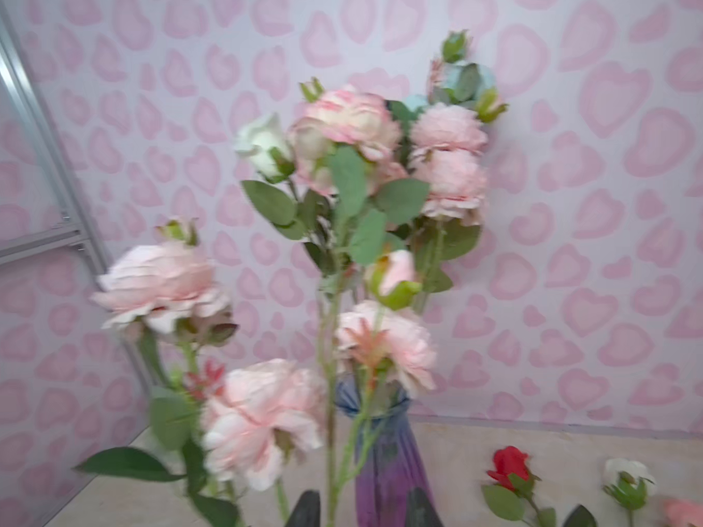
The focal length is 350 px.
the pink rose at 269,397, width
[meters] about 0.069 m
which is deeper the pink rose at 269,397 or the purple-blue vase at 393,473 the purple-blue vase
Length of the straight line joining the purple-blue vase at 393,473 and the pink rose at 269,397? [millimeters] about 267 mm
